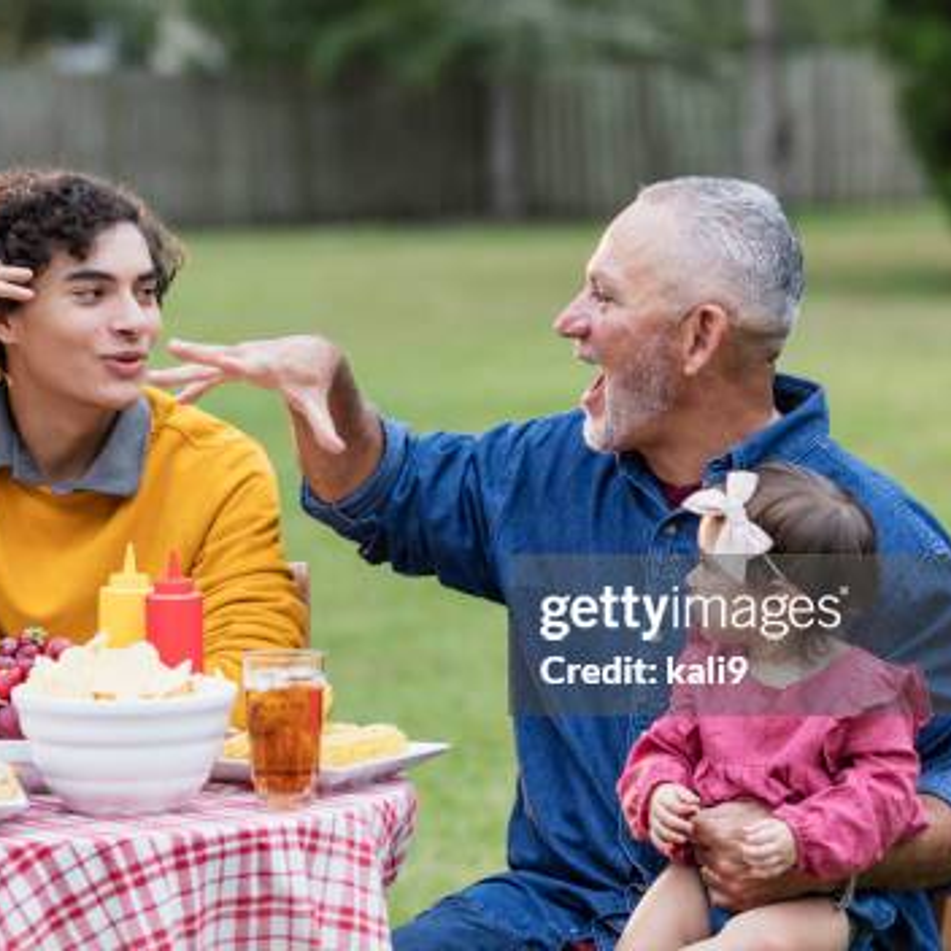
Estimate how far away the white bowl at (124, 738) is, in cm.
386.7
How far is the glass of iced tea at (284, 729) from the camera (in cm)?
398.2
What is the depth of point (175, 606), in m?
4.191
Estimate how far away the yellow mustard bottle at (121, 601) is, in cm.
425.8
